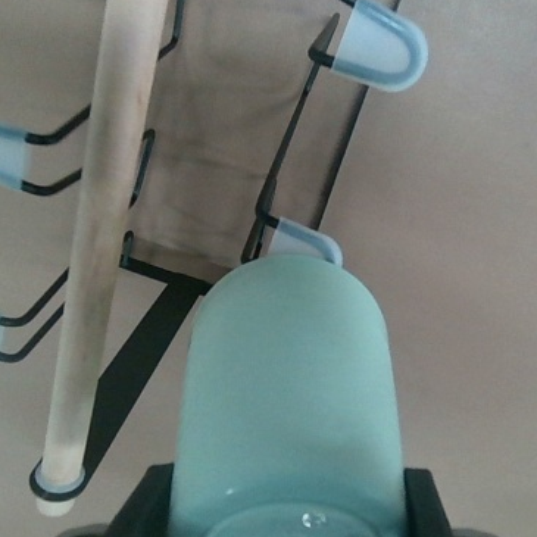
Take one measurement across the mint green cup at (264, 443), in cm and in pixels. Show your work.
Real span: about 5.4 cm
Edge pixels: (178, 443), (399, 443)
Span in pixels = 399 - 178 = 221 px
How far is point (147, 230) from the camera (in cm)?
34.8
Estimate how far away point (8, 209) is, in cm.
34.8
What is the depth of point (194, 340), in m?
0.170
